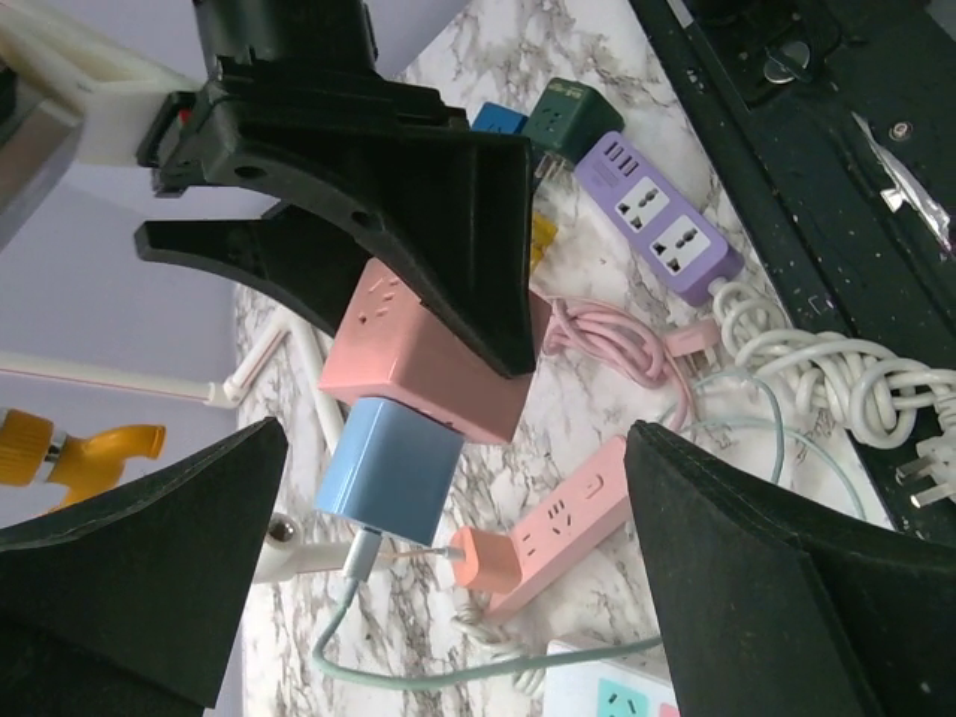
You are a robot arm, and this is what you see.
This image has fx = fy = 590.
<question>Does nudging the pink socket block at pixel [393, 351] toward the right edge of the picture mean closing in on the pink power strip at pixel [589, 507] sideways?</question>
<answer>Yes</answer>
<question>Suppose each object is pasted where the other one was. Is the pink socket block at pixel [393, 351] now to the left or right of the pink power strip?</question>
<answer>Right</answer>
